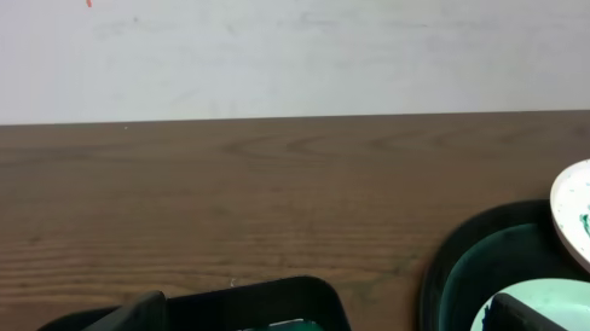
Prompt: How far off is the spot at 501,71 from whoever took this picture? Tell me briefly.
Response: The spot at 501,71 sits 59.8 cm from the camera.

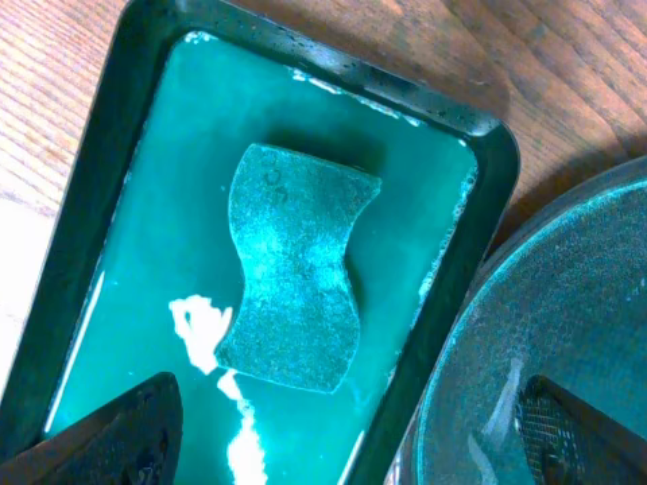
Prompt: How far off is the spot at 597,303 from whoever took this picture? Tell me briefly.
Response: The spot at 597,303 sits 24.6 cm from the camera.

